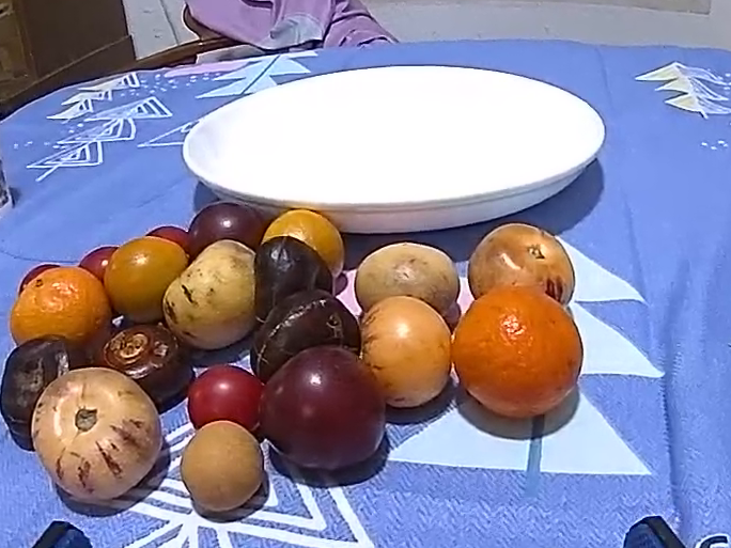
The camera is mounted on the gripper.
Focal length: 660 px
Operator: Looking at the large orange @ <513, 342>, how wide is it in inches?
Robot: 1.8 inches
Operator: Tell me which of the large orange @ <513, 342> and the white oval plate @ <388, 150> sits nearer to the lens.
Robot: the large orange
